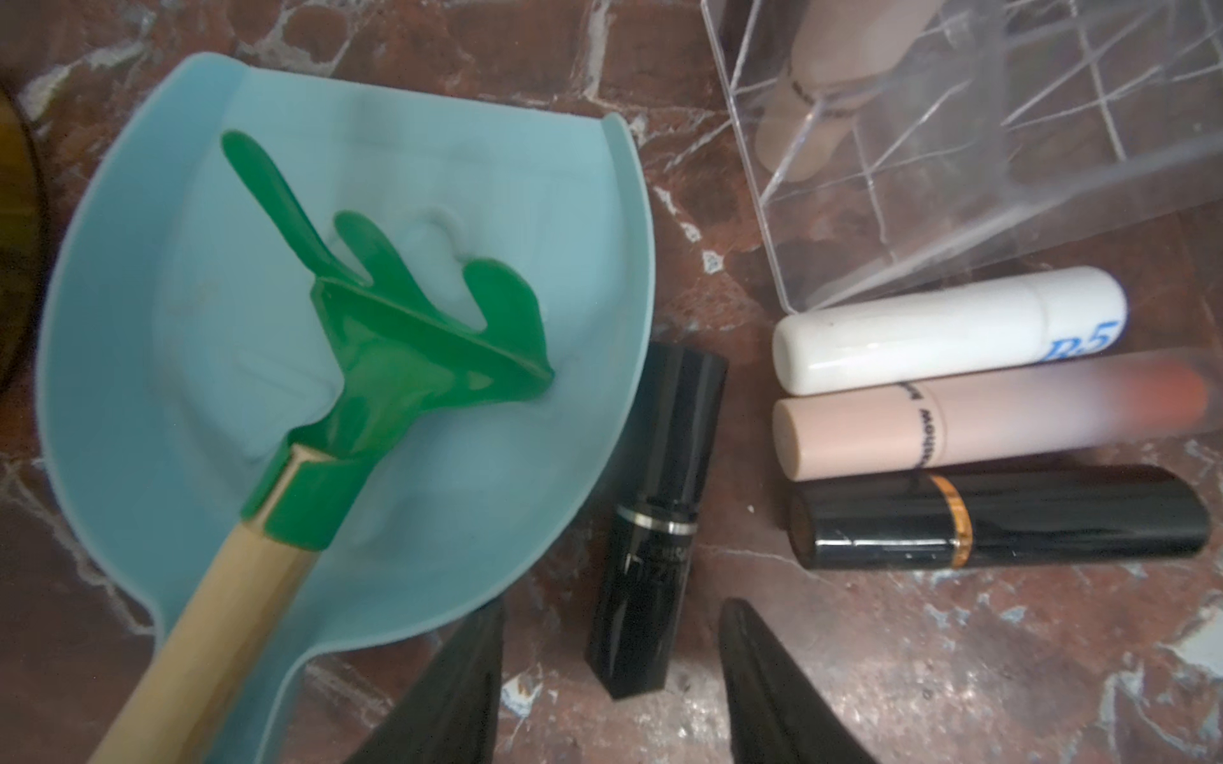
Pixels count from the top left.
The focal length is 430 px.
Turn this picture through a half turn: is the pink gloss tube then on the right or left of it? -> Left.
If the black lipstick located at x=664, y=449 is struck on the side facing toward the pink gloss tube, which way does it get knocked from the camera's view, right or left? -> Left.
